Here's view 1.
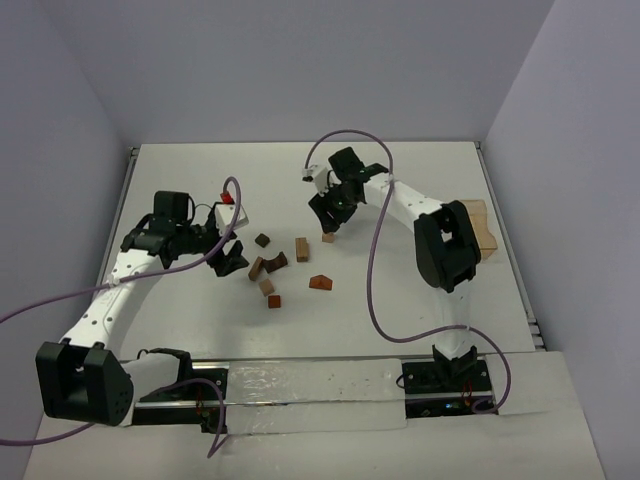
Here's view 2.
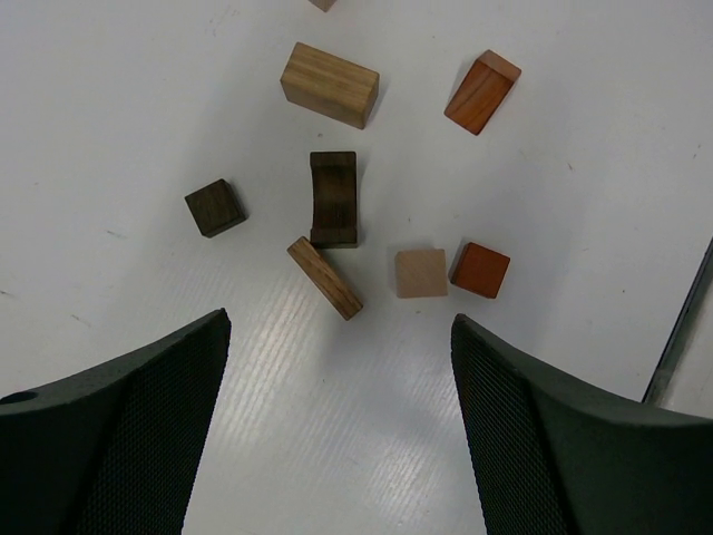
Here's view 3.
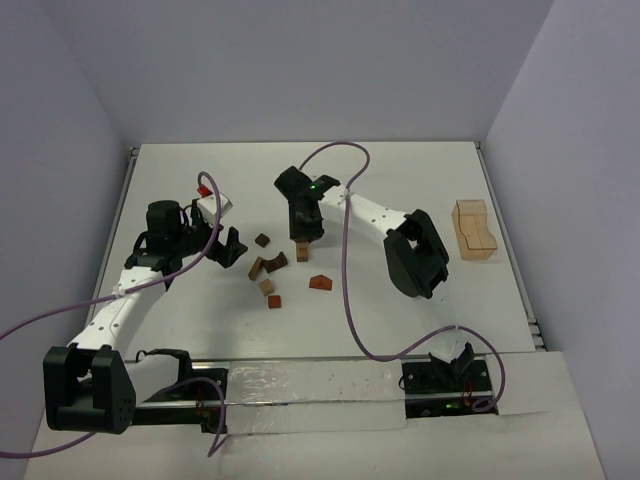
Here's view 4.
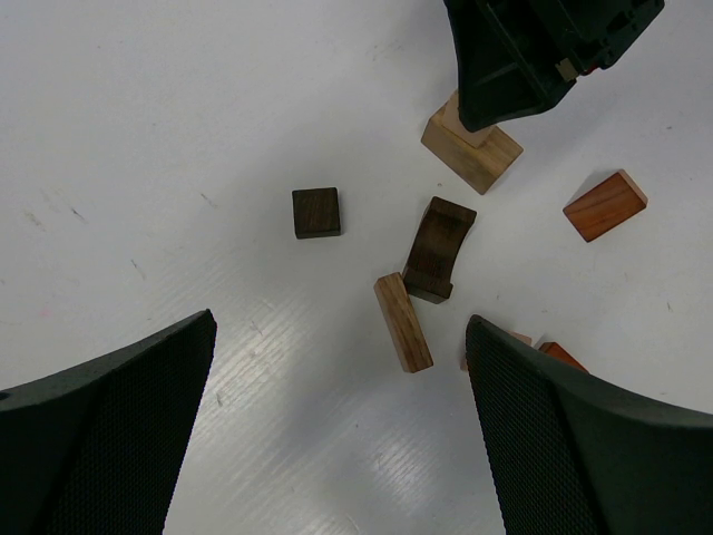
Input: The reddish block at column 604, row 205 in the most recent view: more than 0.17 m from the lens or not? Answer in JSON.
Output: {"result": true}
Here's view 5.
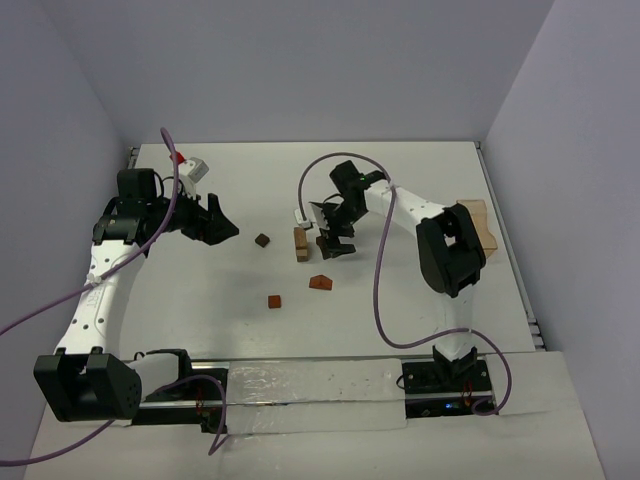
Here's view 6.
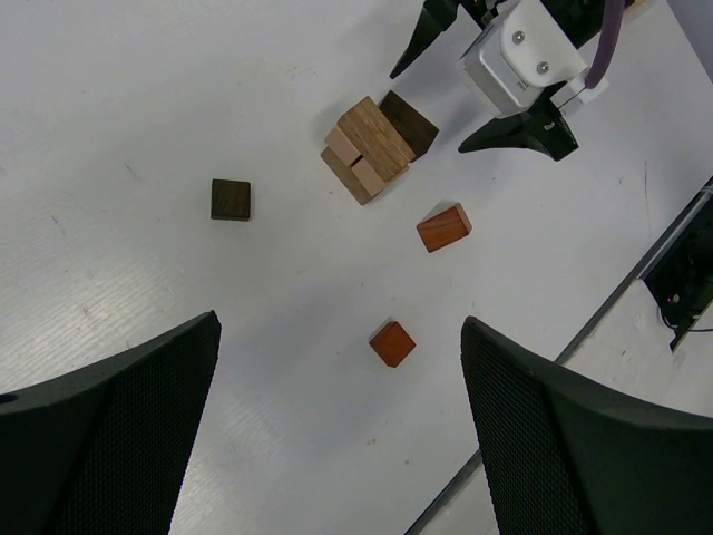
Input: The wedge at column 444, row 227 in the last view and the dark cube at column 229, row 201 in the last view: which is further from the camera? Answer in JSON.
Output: {"result": "wedge"}
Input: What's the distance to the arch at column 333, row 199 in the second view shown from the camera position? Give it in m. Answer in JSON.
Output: {"result_m": 0.293}
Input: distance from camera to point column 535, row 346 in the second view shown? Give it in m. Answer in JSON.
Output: {"result_m": 0.300}
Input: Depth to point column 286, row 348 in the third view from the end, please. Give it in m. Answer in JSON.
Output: {"result_m": 0.281}
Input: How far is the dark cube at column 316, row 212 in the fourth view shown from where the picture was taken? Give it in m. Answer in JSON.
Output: {"result_m": 0.285}
